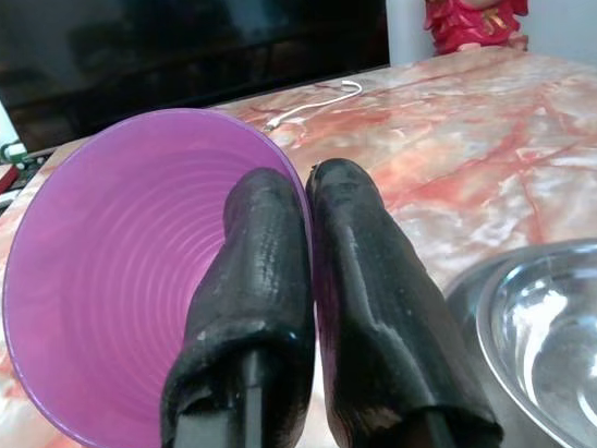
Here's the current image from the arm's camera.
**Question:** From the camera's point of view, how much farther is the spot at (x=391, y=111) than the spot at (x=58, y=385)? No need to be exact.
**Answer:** approximately 56 centimeters

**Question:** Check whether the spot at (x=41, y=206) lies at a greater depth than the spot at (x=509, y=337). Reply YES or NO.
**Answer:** NO

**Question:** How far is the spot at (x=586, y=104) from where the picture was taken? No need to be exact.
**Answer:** approximately 55 centimeters

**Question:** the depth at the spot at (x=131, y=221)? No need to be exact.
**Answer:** approximately 12 centimeters

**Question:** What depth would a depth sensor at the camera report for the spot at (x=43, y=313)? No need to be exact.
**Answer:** approximately 10 centimeters

